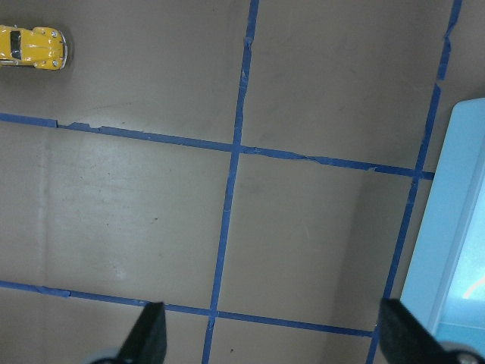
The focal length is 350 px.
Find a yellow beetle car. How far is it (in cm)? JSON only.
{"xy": [39, 47], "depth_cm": 40.9}
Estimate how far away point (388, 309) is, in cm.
13.5
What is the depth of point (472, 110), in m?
0.402
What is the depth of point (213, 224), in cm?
47.8
